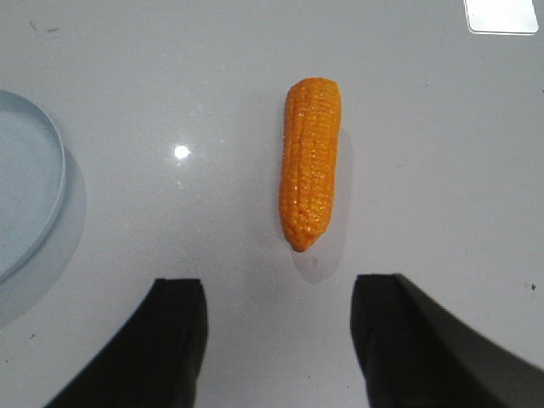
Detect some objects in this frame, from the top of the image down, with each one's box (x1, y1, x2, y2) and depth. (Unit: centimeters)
orange toy corn: [279, 78, 341, 252]; 30.6 cm
light blue plate: [0, 90, 65, 282]; 34.1 cm

